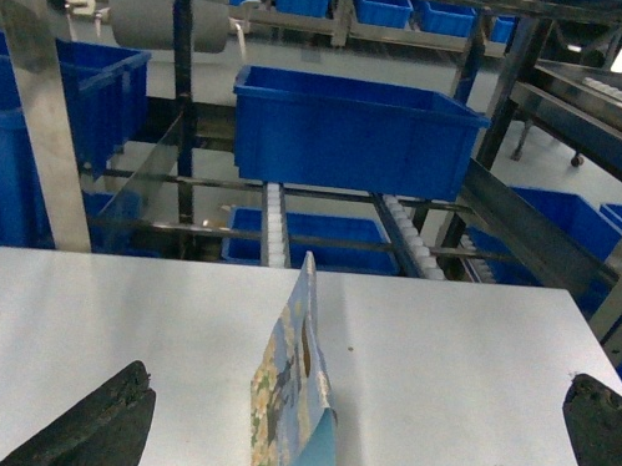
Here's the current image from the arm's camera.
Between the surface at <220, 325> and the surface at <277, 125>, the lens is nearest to the surface at <220, 325>.
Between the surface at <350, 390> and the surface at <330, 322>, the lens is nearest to the surface at <350, 390>.
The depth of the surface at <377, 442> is 0.389m.
